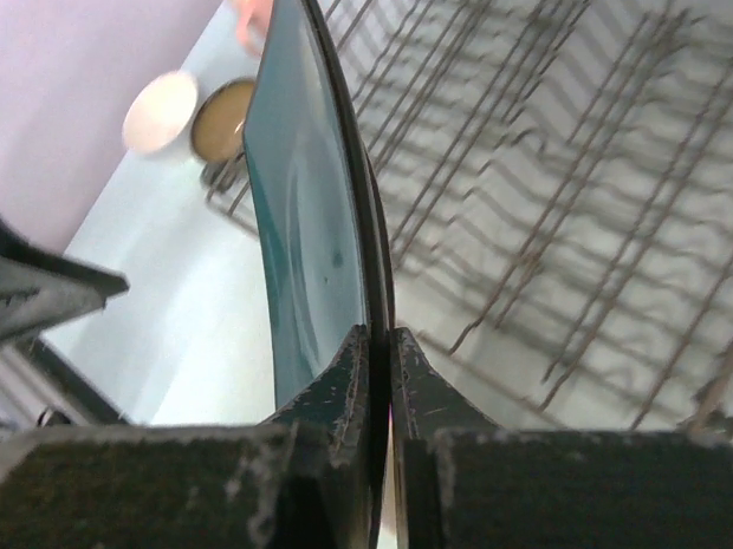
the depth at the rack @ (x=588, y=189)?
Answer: 432 millimeters
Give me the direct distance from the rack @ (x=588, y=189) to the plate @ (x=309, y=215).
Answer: 334 millimeters
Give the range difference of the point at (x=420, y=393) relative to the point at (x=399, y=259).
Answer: -398 millimeters
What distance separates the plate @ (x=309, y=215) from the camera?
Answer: 179 millimeters
